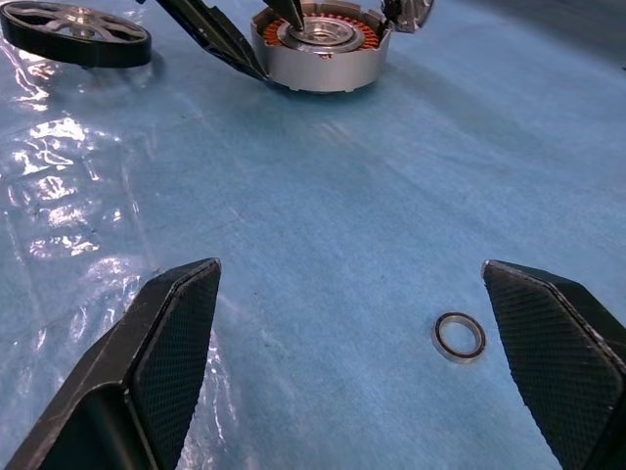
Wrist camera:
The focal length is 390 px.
the point at x=157, y=449 depth estimate (cm) ... 6
the point at x=291, y=360 depth (from camera) (cm) ... 14
more distant of the point at x=167, y=210 / the point at x=490, y=44 ... point at x=490, y=44
